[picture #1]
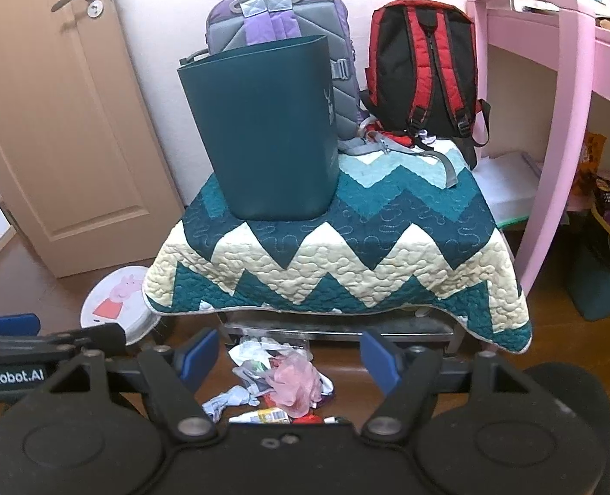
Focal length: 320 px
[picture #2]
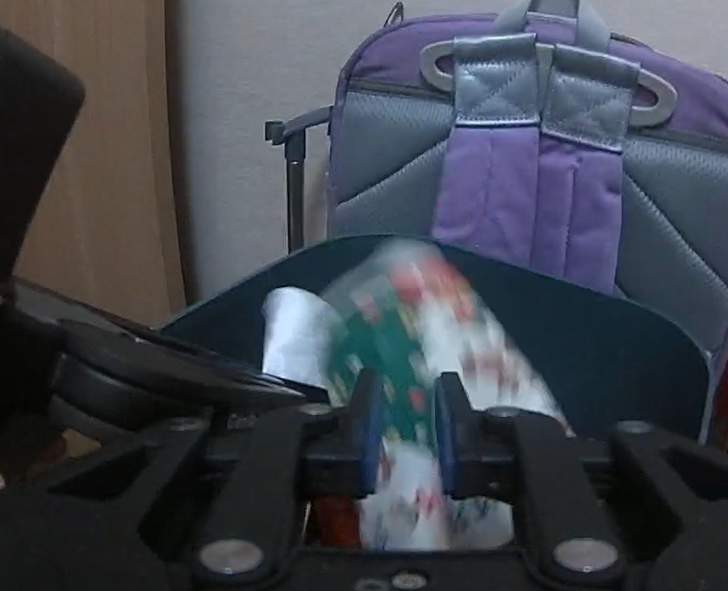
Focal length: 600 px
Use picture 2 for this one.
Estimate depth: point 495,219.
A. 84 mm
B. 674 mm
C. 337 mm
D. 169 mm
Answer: C
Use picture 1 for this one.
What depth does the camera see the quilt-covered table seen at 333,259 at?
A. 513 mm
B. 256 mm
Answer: A
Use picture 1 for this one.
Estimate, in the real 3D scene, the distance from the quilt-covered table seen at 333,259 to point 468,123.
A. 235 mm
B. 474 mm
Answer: B
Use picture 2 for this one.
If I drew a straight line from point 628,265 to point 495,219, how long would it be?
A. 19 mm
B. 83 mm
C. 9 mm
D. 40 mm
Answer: B
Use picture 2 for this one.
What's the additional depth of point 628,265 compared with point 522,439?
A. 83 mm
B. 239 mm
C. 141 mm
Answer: B
